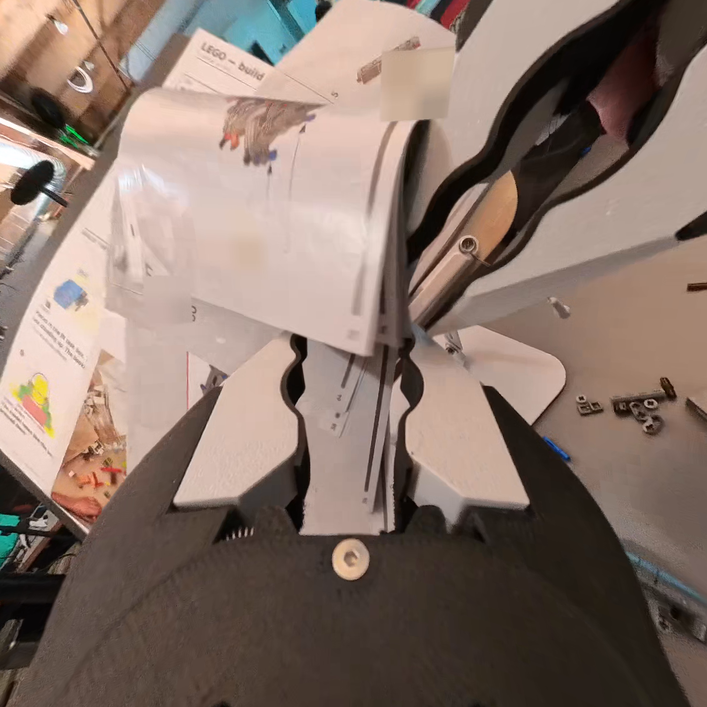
[INFO] pixel (362, 23) camera range: 24 centimetres
[INFO] pixel (68, 113) camera range: 454 centimetres
[INFO] pixel (654, 235) camera range: 6 centimetres
[INFO] pixel (535, 673) camera range: 4 centimetres
[INFO] pixel (383, 431) camera range: 16 centimetres
[INFO] pixel (296, 195) camera range: 9 centimetres
